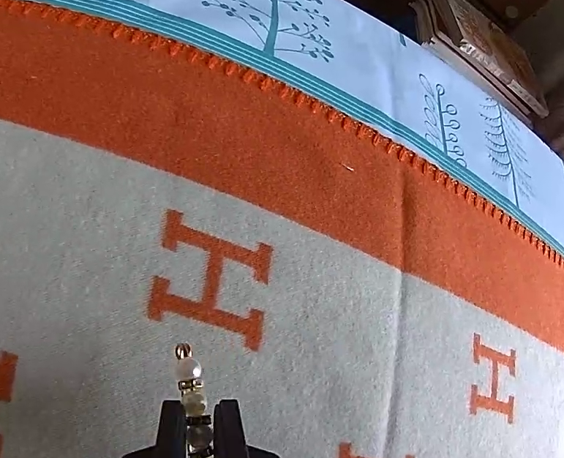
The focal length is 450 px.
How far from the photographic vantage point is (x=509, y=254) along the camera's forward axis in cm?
27.7

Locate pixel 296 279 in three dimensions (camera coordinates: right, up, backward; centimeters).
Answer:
(0.6, -2.1, -18.8)

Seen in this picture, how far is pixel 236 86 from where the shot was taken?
0.21 meters

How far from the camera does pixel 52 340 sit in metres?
0.13

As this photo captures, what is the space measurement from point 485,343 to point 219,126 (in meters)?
0.18

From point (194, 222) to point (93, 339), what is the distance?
6.0 centimetres

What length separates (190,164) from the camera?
0.18m

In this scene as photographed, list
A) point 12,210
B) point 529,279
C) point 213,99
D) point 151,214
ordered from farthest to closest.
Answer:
point 529,279, point 213,99, point 151,214, point 12,210

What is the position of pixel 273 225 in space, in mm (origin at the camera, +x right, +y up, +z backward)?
(-4, 1, -192)

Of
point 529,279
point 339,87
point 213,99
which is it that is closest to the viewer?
point 213,99

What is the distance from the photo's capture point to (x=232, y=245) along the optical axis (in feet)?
0.59

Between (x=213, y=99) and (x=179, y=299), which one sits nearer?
(x=179, y=299)

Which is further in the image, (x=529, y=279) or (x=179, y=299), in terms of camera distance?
(x=529, y=279)

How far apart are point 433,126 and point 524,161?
12.3cm

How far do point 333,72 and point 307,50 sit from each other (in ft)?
0.07

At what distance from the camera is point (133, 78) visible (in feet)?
0.62

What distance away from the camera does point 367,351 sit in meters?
0.19

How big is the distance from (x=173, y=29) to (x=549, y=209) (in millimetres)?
320

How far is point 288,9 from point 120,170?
0.17 metres

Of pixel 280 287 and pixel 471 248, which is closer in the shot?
pixel 280 287

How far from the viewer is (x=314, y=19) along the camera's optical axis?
27.5 cm

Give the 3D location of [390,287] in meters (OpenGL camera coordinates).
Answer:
(0.053, -0.026, -0.213)

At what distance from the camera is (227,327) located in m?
0.17
